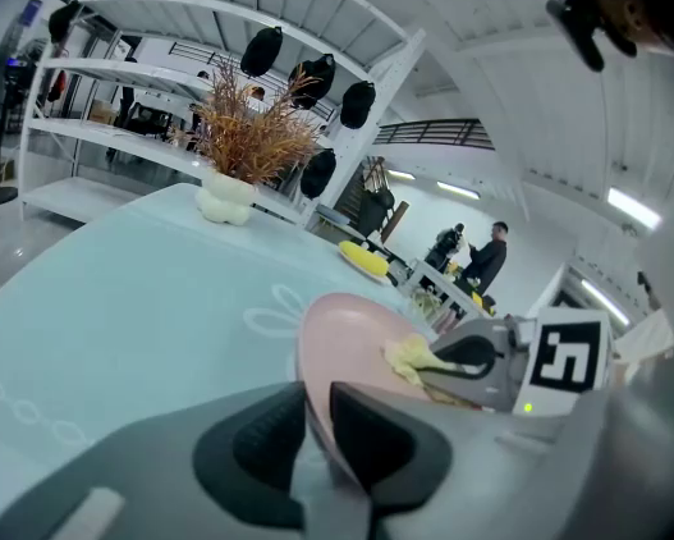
<question>Estimate the distance between the camera and the spot at (210, 319). Round it. Tell me briefly.</question>
<answer>Close to 14 cm.</answer>
<question>Is the spot at (269, 314) or the spot at (196, 205) the nearer one? Answer in a sentence.</question>
<answer>The spot at (269, 314) is closer to the camera.</answer>
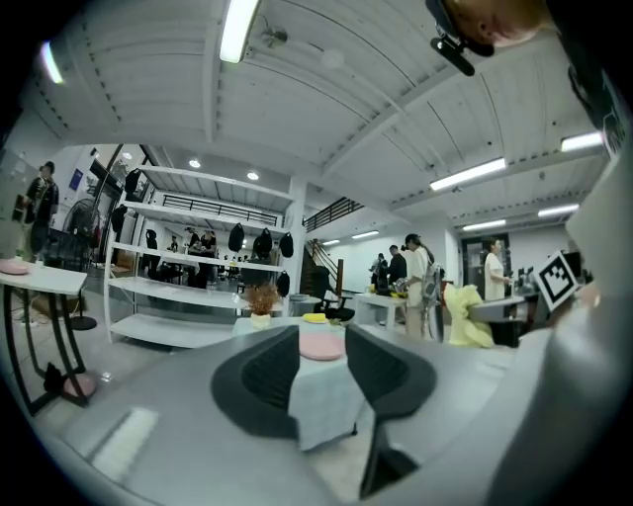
<question>Estimate the distance between the camera and the spot at (332, 120). Round it. Tell me briefly.</question>
<answer>Close to 154 cm.</answer>
<question>Is the spot at (334, 316) or the spot at (315, 350) the nearer one? Answer in a sentence.</question>
<answer>The spot at (315, 350) is closer to the camera.</answer>
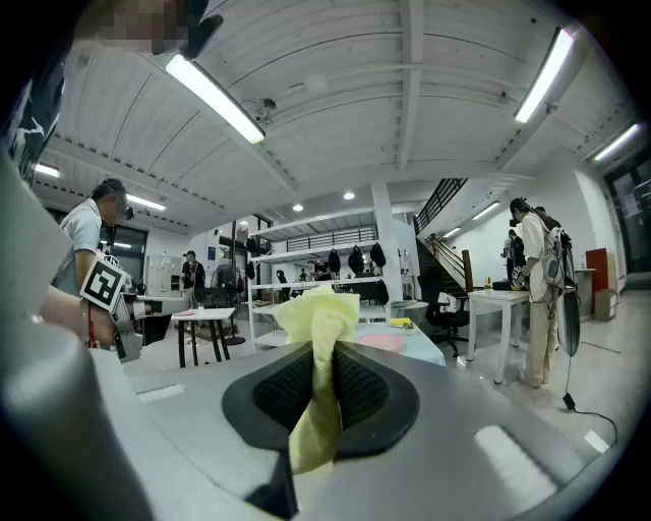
<question>Estimate the distance between the camera and the spot at (289, 189). Round it. Tell me briefly.</question>
<answer>Close to 256 cm.</answer>
<question>Is the spot at (229, 203) or the spot at (216, 148) the nearer one? Answer in a sentence.</question>
<answer>The spot at (216, 148) is closer to the camera.</answer>
